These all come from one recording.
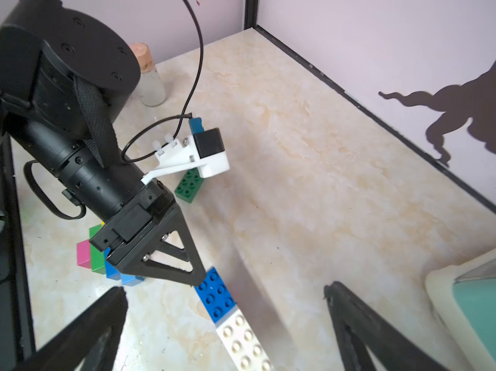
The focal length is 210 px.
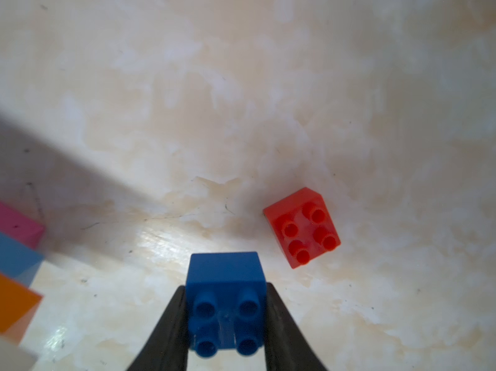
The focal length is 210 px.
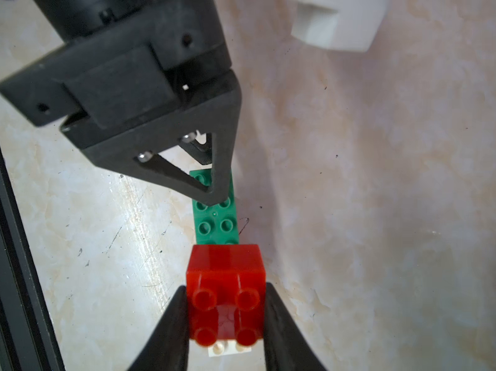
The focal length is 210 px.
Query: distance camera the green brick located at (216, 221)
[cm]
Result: 15.4 centimetres.
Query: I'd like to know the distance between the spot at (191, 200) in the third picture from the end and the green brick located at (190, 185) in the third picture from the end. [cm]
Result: It comes to 2.6 centimetres.
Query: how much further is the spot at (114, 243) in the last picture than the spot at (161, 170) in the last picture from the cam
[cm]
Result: My estimate is 11.0 centimetres.
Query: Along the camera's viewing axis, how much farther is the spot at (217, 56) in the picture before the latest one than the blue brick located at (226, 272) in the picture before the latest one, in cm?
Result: It's 3.0 centimetres farther away.
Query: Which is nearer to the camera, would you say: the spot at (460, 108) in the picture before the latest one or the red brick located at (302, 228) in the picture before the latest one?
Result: The red brick located at (302, 228) in the picture before the latest one, by the look of it.
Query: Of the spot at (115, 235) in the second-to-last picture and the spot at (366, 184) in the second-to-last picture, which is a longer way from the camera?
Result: It would be the spot at (366, 184) in the second-to-last picture.
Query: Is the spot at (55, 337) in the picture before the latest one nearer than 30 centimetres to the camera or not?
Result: Yes.
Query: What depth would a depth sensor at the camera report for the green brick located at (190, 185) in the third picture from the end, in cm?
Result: 37.0 centimetres from the camera.
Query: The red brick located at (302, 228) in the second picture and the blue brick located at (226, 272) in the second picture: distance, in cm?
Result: About 5.4 centimetres apart.
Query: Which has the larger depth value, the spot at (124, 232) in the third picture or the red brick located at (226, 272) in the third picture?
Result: That's the spot at (124, 232) in the third picture.
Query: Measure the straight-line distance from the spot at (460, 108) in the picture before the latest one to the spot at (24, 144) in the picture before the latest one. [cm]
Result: It comes to 27.0 centimetres.
